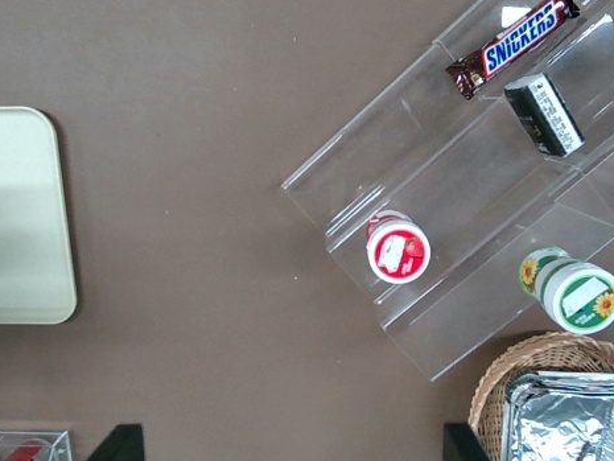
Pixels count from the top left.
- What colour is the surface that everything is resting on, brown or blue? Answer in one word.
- Brown
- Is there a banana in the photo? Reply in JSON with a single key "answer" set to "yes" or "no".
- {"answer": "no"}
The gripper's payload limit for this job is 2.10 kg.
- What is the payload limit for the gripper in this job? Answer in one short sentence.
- The gripper's payload limit is 2.10 kg.
- Can you tell how far the tray at (x=5, y=212) is from the camera? A rough figure will do. Say it as you would aloud.
- Twenty-four inches.
- Is point (x=229, y=24) more distant from the camera than 10 inches? (Y/N)
- Y.
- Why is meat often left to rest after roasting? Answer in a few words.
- To keep it juicy
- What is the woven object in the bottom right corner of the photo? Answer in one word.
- Basket
